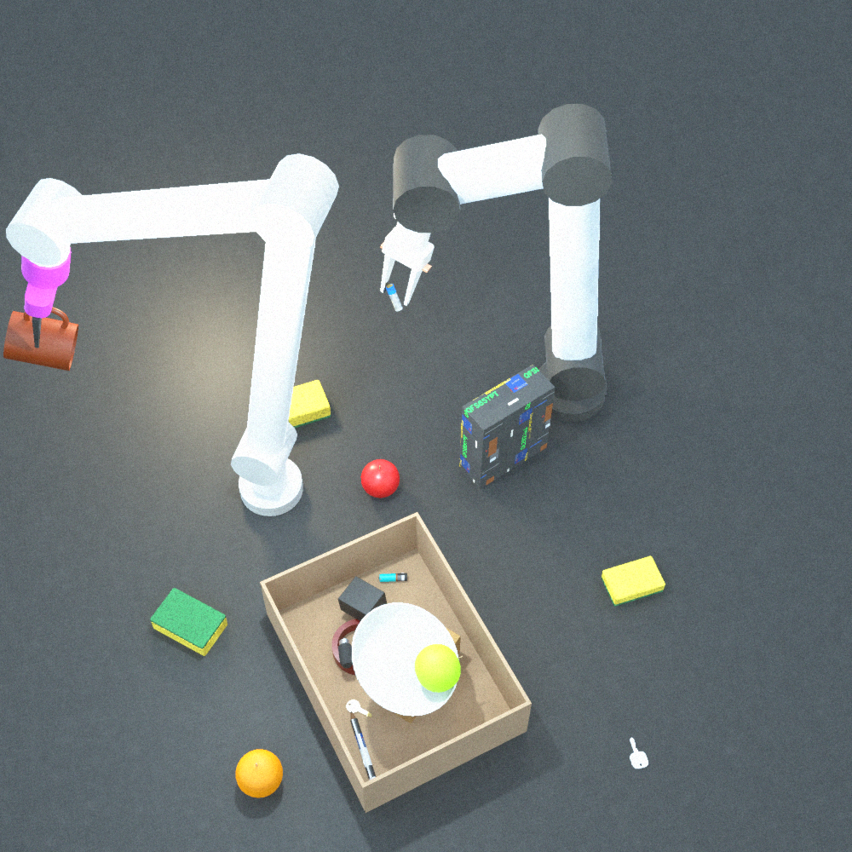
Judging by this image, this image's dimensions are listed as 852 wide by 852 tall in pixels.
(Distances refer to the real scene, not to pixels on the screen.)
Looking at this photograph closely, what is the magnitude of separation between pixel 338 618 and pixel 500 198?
42.26 inches

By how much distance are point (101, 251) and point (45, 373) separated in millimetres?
332

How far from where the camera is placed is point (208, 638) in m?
2.235

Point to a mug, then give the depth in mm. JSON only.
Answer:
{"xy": [49, 342], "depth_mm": 2229}

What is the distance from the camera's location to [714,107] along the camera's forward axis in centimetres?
304.2

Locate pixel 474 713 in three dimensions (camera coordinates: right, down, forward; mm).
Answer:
(81, 485, 2193)

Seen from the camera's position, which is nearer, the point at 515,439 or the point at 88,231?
the point at 88,231

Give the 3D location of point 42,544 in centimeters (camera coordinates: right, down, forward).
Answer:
(-70.3, 21.6, 238.0)

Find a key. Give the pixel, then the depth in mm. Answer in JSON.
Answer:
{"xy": [637, 757], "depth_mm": 2149}

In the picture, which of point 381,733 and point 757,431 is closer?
point 381,733

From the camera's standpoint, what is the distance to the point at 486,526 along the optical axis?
2.403 metres

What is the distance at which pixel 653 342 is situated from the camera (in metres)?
2.647

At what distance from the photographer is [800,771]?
7.023 ft

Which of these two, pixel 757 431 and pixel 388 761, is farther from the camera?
pixel 757 431

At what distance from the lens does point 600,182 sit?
2.015 metres

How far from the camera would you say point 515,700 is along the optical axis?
84.47 inches

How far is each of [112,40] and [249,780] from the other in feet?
6.331

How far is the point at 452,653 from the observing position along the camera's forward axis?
2.109 metres

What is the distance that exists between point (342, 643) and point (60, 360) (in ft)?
2.257
